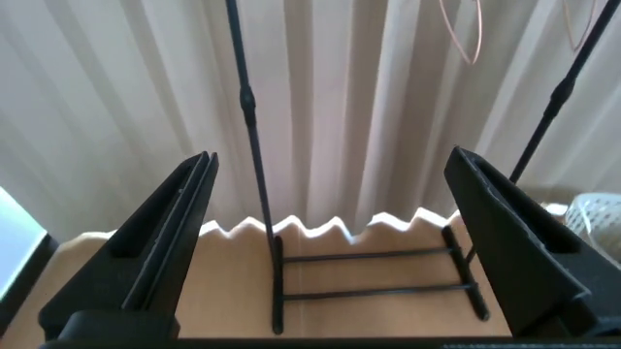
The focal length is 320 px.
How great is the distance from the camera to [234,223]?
143.7cm

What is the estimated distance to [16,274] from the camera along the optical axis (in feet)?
3.831

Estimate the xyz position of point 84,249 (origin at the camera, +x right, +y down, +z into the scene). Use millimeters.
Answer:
(-979, 332, 1378)

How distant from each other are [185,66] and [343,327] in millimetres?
1023

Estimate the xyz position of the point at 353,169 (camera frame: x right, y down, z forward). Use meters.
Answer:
(0.169, -0.019, 1.170)

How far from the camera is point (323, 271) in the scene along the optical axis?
4.276 feet

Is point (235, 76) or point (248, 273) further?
point (248, 273)

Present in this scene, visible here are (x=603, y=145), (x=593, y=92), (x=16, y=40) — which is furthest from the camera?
(x=603, y=145)

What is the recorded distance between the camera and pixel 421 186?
1.305 meters

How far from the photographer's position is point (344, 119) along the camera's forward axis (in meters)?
1.054

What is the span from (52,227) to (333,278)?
1.181 meters

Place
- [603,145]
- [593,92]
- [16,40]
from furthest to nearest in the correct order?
1. [603,145]
2. [593,92]
3. [16,40]

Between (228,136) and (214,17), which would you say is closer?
(214,17)

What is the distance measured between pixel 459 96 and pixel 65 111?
4.154 ft

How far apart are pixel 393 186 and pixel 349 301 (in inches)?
19.47

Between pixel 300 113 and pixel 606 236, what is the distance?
4.269ft

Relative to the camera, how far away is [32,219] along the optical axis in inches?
48.43

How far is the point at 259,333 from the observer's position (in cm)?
114.0

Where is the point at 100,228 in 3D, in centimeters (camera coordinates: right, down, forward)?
(-91.4, 23.9, 138.5)

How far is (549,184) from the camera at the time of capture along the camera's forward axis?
131.6 cm

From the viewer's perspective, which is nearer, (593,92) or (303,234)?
(593,92)

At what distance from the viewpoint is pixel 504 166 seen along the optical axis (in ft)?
4.118

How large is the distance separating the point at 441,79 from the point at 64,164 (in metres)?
1.300
